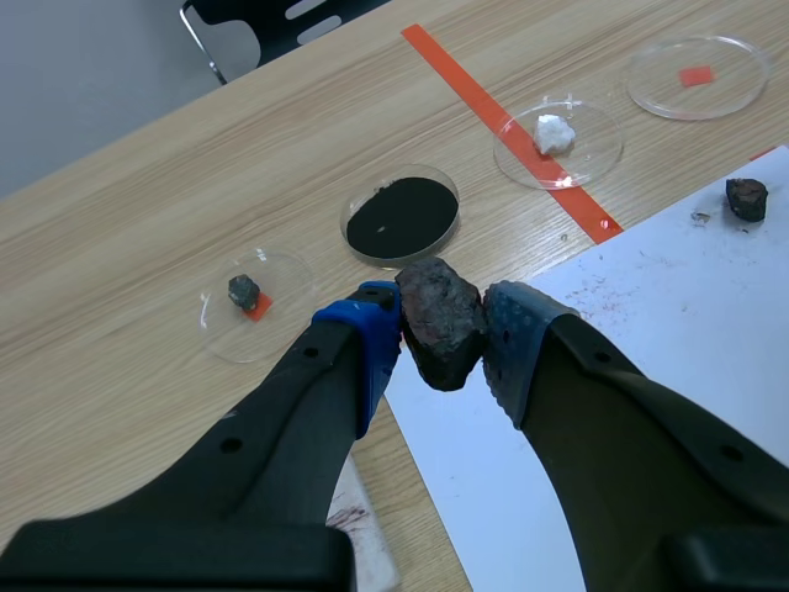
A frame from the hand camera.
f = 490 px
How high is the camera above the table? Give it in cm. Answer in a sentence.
It's 26.8 centimeters up.
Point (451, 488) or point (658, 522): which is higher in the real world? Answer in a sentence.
Point (658, 522) is higher.
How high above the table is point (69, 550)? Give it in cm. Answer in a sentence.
Its height is 22.3 centimeters.
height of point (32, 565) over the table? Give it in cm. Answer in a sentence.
Its height is 22.5 centimeters.
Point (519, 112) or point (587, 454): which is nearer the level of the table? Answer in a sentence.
Point (519, 112) is lower.
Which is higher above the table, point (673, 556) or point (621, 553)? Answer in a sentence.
It's point (673, 556).
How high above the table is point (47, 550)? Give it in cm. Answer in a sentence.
It's 22.4 centimeters up.
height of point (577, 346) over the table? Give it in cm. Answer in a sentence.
Its height is 17.2 centimeters.
